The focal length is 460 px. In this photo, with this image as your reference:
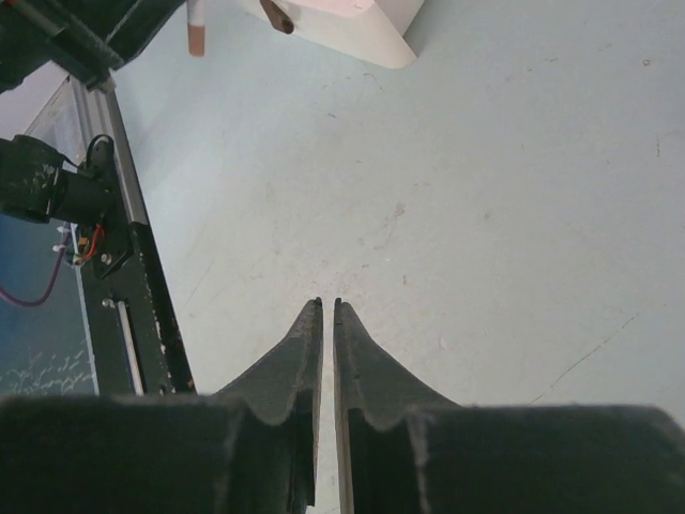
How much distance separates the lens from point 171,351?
0.490 metres

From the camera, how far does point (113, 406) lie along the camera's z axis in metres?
0.033

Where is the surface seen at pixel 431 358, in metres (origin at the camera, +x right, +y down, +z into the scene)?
(0.064, 0.073, 0.333)

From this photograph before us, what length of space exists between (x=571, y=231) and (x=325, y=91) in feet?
0.839

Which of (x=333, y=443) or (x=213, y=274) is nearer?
(x=333, y=443)

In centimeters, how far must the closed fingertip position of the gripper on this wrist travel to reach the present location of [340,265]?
24.1

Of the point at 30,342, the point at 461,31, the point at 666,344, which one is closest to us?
the point at 666,344

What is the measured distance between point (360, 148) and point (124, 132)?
0.398 m

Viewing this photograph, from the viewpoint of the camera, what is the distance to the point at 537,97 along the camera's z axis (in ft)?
1.077

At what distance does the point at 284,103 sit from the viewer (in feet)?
1.529

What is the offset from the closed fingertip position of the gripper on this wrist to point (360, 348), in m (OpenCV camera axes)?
(0.009, 0.003, -0.049)

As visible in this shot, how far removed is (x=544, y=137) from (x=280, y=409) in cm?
31.1

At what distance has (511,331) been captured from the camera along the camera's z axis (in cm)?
30.8

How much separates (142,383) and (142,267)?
13.4 centimetres

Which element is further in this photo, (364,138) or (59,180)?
(59,180)

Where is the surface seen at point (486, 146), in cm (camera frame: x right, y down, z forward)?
(10.6, -8.2, 34.2)

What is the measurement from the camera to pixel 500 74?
347mm

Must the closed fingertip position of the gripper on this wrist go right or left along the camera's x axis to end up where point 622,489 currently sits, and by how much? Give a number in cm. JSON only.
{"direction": "right", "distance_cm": 2.3}

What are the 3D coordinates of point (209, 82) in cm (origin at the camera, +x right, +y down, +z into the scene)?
(-15.8, -20.6, 54.1)

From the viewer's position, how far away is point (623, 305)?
277mm

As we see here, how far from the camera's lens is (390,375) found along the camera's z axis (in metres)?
0.087

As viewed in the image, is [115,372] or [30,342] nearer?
[115,372]

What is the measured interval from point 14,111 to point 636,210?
91.1cm

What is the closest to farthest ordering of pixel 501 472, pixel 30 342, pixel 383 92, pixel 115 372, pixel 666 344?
pixel 501 472
pixel 666 344
pixel 383 92
pixel 115 372
pixel 30 342

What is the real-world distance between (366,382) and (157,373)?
46.4 cm

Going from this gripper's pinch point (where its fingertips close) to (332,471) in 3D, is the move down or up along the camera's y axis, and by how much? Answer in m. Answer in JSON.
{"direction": "down", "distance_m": 0.150}

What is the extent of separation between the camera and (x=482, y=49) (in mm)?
359
